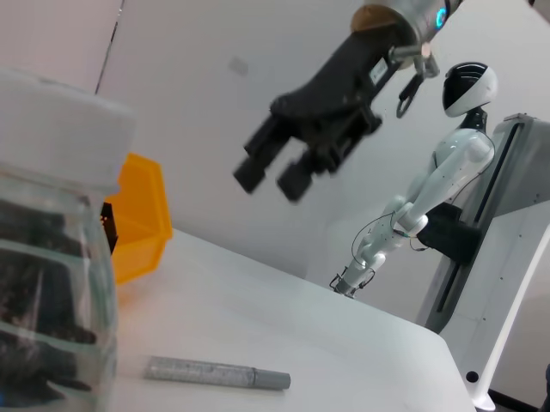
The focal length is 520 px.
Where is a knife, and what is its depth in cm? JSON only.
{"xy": [216, 373], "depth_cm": 37.7}
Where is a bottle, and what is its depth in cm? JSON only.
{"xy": [51, 258], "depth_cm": 11.2}
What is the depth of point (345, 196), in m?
2.533
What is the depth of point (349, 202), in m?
2.531
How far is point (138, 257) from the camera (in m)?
0.453
